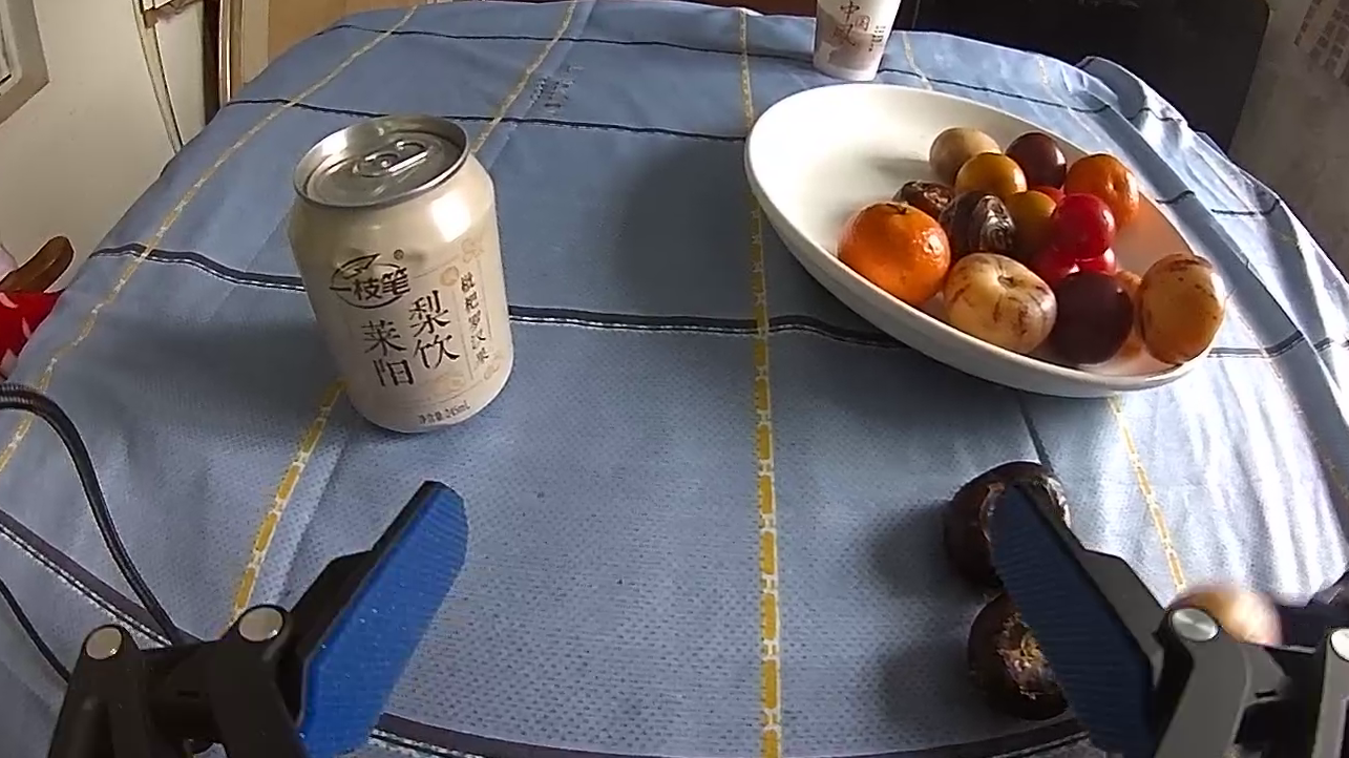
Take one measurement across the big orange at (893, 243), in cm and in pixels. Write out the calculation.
Real size ≈ 4.2 cm
Endpoints: (853, 218), (944, 277)
Size in pixels = √((944 - 853)² + (277 - 218)²) = 108 px
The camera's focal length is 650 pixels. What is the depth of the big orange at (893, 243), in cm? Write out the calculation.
Depth = focal length × real size / size in pixels = 650 × 4.2 / 108 = 25.3 cm
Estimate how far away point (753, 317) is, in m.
0.262
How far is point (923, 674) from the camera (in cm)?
15.7
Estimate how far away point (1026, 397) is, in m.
0.244
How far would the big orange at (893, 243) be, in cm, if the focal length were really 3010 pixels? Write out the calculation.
Depth = focal length × real size / size in pixels = 3010 × 4.2 / 108 = 117.1 cm
